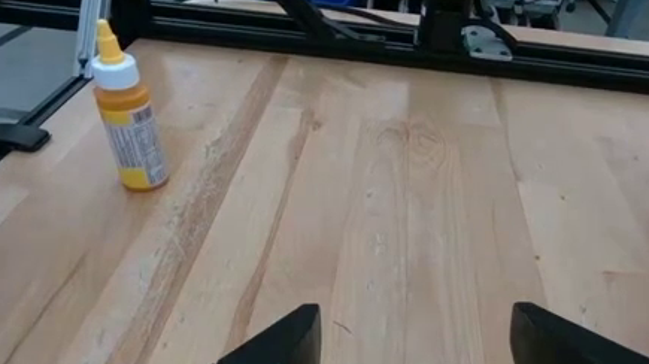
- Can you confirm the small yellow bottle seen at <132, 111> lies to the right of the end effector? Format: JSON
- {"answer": false}
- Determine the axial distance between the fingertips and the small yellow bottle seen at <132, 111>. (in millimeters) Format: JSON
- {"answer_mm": 237}
